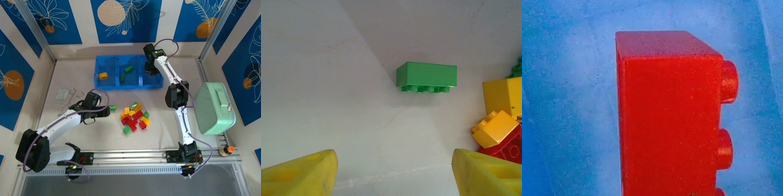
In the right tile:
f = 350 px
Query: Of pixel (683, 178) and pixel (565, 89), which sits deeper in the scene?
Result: Pixel (565, 89) is further.
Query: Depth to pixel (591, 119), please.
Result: 18.3 cm from the camera.
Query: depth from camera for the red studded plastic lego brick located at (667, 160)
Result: Roughly 7.2 cm from the viewpoint.
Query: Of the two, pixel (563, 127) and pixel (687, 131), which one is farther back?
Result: Pixel (563, 127) lies farther out.
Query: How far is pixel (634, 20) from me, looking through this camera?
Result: Maybe 17.6 cm.
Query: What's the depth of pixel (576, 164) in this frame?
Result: About 18.6 cm.
